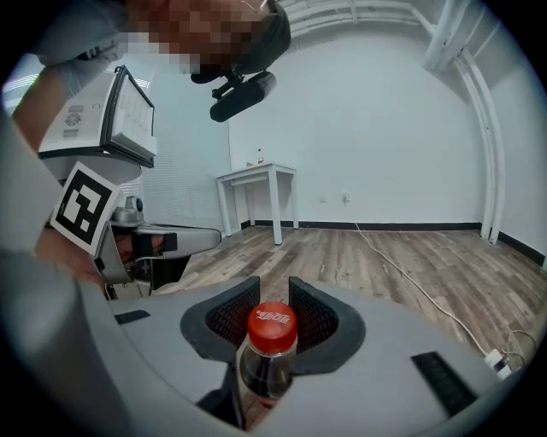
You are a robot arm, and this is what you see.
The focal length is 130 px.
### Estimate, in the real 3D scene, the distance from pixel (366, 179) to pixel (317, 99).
111.2 cm

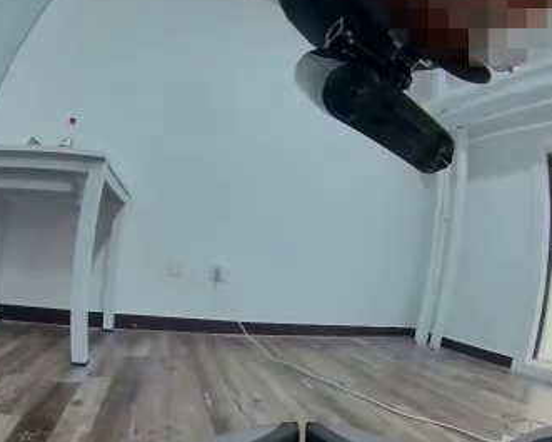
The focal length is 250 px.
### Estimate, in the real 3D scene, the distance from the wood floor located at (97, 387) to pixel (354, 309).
178.6 cm

